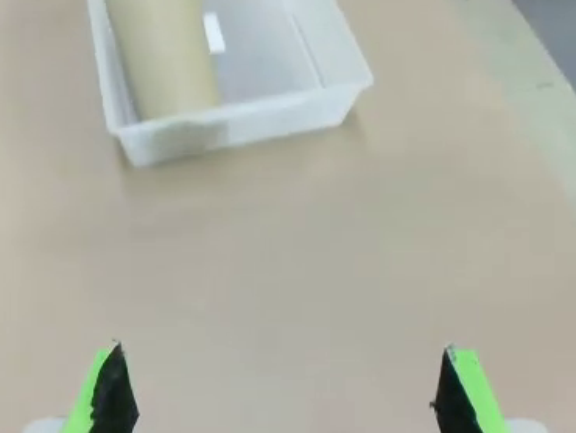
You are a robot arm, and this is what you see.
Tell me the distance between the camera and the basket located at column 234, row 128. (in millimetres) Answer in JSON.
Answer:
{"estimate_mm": 452}
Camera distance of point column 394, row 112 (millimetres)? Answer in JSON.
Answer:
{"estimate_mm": 520}
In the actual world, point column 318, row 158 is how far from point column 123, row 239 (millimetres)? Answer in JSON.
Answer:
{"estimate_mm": 179}
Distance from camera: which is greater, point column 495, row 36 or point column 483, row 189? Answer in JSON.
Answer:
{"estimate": "point column 495, row 36"}
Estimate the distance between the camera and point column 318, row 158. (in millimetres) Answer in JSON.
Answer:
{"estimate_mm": 488}
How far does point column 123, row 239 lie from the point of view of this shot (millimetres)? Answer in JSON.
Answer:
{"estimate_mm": 433}
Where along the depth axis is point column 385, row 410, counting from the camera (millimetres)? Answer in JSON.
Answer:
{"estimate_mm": 386}
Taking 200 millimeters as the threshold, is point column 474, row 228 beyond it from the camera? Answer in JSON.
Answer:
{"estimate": true}
